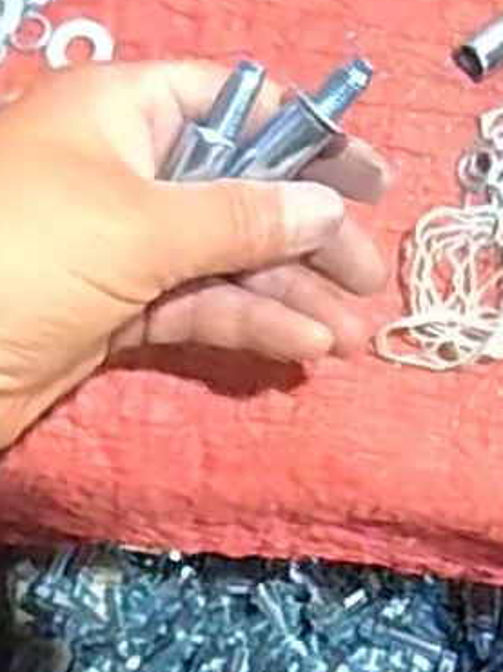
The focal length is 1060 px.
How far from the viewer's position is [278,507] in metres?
0.323

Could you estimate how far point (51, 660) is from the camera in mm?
729

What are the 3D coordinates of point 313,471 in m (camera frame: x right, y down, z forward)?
(0.018, 0.040, 0.313)

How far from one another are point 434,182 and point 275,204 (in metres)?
0.095

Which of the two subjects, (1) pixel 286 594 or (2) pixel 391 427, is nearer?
(2) pixel 391 427

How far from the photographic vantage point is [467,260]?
32.1cm

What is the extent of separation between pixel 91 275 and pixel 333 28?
6.09 inches

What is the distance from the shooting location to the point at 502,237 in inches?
12.65

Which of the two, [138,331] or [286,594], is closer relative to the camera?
[138,331]

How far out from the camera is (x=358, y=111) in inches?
12.96

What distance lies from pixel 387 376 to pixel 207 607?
0.419m

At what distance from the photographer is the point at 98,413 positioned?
32.1 cm

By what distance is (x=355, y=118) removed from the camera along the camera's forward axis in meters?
0.329

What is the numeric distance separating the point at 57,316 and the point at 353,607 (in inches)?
18.70

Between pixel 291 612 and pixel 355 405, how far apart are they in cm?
38.6

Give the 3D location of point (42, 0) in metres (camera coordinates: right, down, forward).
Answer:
(-0.069, -0.111, 0.351)

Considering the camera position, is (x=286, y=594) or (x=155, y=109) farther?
(x=286, y=594)

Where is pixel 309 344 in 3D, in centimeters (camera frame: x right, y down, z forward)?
(1.4, 0.2, 25.7)

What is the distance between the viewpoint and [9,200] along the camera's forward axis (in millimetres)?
226

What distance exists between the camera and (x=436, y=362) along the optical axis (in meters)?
0.312

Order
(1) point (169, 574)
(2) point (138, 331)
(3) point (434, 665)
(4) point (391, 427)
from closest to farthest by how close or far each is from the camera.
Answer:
(2) point (138, 331) < (4) point (391, 427) < (3) point (434, 665) < (1) point (169, 574)

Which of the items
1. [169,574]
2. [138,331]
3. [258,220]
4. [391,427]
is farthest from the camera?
[169,574]

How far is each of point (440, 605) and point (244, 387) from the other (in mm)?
384
